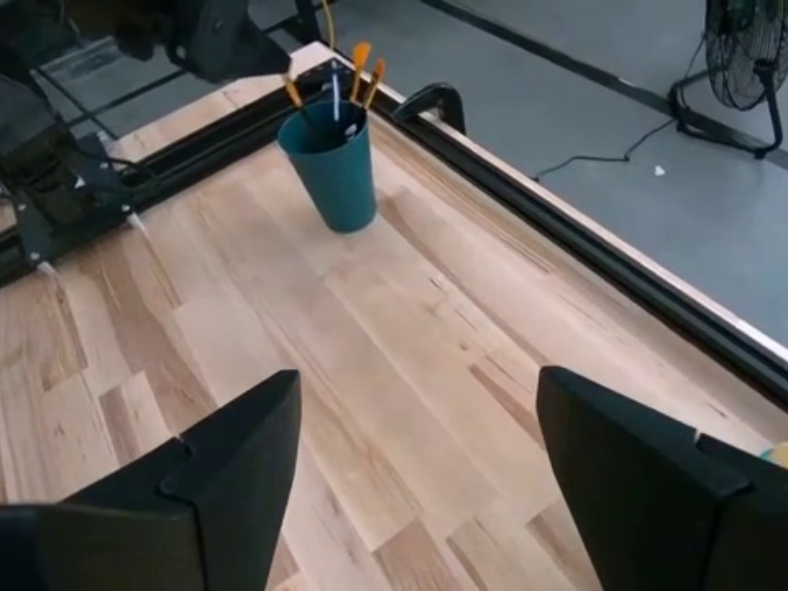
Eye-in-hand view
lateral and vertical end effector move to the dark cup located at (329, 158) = left: 0.053 m, then up: 0.005 m
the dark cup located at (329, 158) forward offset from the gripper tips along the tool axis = 0.368 m
